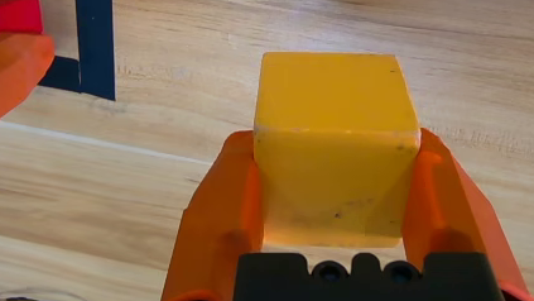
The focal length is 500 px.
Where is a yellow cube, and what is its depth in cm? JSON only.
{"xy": [336, 127], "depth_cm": 12.4}
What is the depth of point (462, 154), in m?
0.258
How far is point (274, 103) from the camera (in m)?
0.131
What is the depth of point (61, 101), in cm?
27.7
